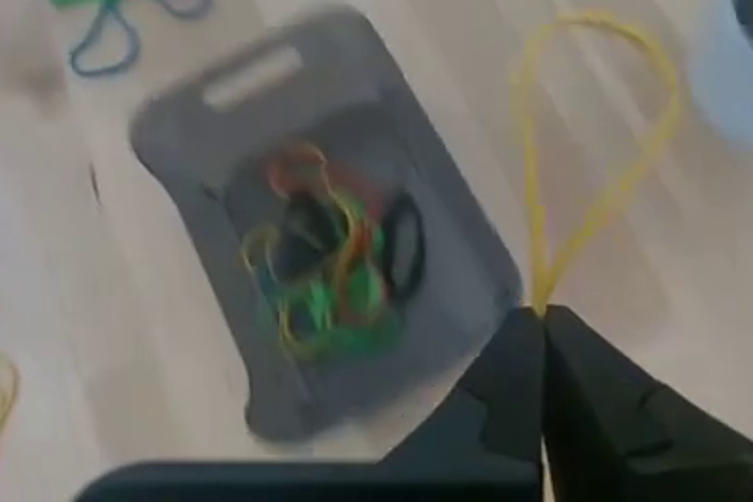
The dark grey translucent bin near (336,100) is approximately 0.163 metres in width.
